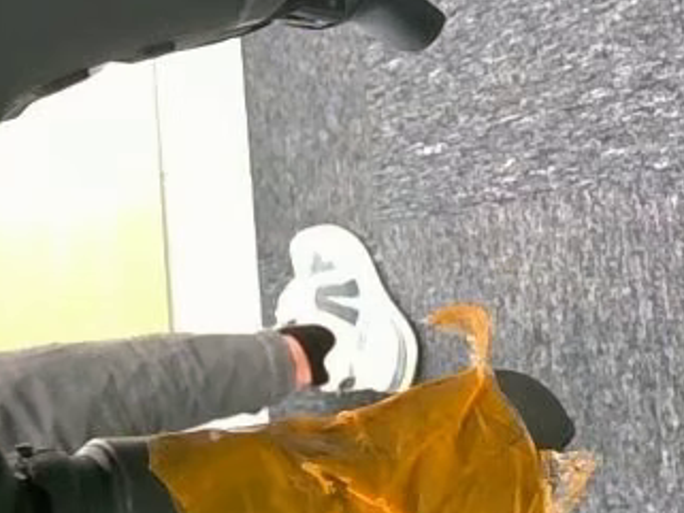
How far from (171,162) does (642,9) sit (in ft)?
2.956

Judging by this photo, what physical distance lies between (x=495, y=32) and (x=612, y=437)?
1.433ft

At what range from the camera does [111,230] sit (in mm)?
1479

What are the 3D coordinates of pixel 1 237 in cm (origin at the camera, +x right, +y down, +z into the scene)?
(-45.9, -2.8, 140.4)

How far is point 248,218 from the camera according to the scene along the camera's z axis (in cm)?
154.0

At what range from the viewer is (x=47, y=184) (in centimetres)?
143.3

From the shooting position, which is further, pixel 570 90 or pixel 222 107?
pixel 222 107

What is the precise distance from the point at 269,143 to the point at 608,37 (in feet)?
2.381

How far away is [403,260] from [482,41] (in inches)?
11.68

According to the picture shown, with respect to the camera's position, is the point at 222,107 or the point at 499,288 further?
the point at 222,107

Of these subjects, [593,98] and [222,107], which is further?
[222,107]

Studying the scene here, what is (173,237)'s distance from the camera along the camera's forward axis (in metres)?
1.510

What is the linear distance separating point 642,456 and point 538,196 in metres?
0.277

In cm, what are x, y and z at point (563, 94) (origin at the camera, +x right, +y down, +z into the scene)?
(21.6, -15.9, 87.3)

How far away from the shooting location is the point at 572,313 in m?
0.883

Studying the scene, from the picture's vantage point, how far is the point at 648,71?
774 millimetres

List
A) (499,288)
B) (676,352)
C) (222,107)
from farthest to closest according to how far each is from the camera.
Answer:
1. (222,107)
2. (499,288)
3. (676,352)

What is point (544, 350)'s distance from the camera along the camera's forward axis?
922 mm

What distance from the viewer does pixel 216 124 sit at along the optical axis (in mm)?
1531

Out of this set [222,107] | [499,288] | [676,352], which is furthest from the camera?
[222,107]

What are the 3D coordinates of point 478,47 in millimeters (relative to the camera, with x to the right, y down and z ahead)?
(148, -227, 987)

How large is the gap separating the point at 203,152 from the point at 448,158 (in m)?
0.584

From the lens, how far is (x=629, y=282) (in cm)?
81.1
